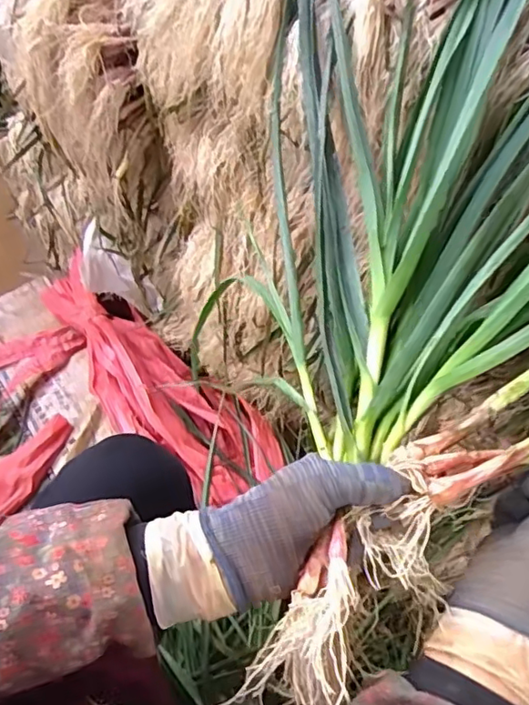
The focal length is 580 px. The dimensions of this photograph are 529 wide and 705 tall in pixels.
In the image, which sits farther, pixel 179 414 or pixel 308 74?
pixel 179 414

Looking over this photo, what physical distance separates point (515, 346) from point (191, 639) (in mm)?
553

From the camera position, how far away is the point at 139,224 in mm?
892

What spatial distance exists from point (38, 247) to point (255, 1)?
0.937 m

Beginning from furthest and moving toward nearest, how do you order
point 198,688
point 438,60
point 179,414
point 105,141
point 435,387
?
point 179,414 → point 105,141 → point 198,688 → point 438,60 → point 435,387

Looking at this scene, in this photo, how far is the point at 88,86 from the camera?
69.6 centimetres

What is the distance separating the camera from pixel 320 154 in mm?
446

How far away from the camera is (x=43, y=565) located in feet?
1.082

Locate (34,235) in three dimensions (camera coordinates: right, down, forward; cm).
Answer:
(-52.9, -26.1, 133.2)

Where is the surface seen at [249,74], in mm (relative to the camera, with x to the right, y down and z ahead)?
(-15, -249, 558)

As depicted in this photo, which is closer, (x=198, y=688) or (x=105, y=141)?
(x=198, y=688)

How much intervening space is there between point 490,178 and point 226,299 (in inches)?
14.26

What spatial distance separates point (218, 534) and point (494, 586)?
162 millimetres

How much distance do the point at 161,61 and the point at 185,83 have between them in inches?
1.80

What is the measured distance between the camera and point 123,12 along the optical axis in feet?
2.253

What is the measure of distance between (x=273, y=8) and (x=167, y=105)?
186 millimetres

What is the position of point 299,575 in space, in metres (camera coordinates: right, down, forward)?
(0.020, 0.135, 0.336)

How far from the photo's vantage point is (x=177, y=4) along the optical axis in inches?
24.03

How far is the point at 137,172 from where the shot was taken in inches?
33.69

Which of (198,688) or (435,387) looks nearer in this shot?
(435,387)

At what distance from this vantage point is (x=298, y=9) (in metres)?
0.511

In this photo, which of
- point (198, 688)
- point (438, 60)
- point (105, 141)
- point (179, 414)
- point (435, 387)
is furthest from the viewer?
point (179, 414)

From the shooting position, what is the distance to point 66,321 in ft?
3.490
